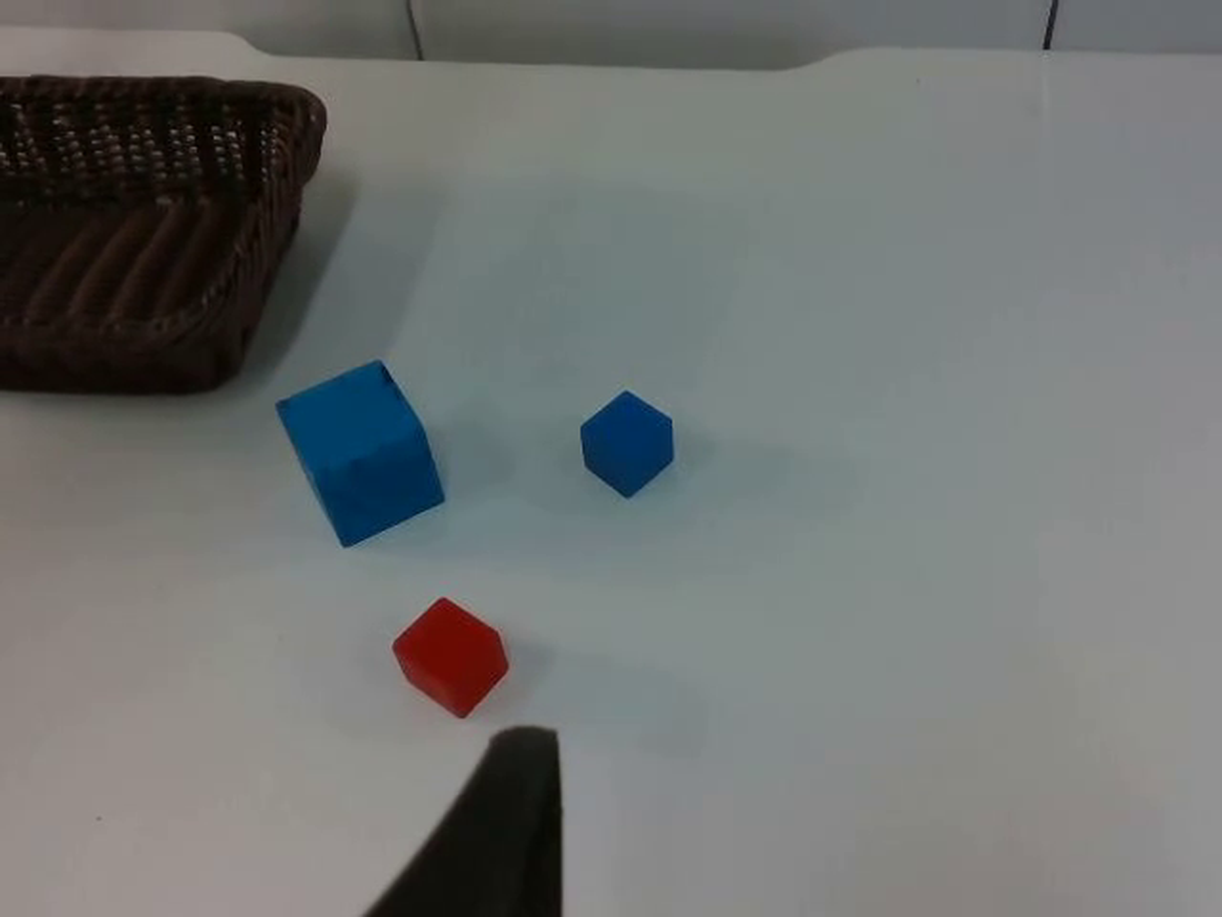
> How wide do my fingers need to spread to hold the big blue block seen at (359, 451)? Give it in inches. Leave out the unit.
1.9
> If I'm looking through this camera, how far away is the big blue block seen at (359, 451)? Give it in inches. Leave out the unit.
18.5
